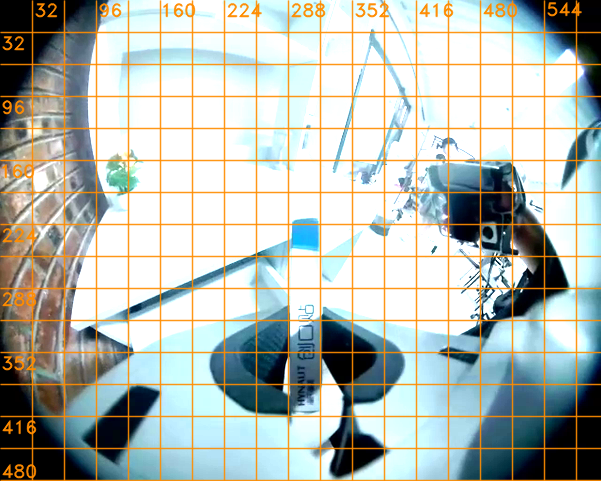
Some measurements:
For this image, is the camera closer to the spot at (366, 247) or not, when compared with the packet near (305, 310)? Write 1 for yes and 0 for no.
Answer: 0
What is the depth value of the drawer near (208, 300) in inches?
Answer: 11.2 inches.
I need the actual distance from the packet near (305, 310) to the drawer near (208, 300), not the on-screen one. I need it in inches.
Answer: Somewhere around 12.1 inches.
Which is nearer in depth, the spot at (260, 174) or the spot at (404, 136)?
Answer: That would be the spot at (260, 174).
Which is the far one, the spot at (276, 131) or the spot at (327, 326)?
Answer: The spot at (276, 131), by depth.
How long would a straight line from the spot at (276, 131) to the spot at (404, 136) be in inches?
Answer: 154.7 inches or so.
